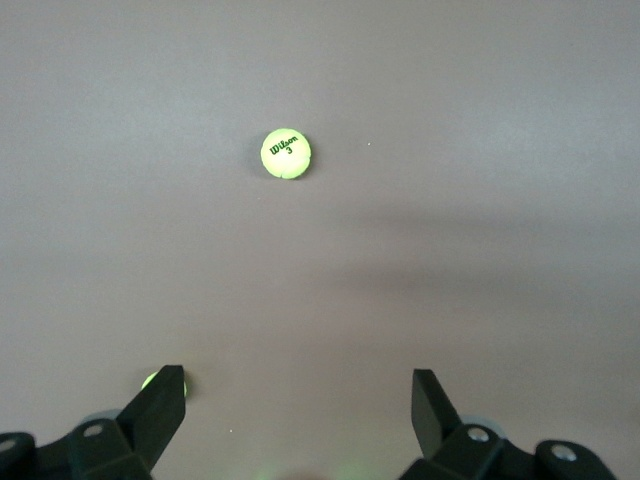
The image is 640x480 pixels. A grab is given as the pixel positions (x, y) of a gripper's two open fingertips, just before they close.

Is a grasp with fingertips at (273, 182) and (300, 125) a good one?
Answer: Yes

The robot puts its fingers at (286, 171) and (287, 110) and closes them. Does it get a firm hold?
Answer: No

